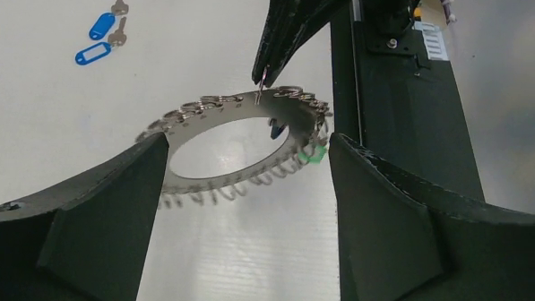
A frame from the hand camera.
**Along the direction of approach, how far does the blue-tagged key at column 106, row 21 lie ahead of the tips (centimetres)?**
32.3 centimetres

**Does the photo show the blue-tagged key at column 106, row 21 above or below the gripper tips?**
above

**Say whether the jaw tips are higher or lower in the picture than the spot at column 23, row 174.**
higher

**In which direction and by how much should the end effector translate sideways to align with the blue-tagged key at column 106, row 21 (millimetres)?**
left 204 millimetres

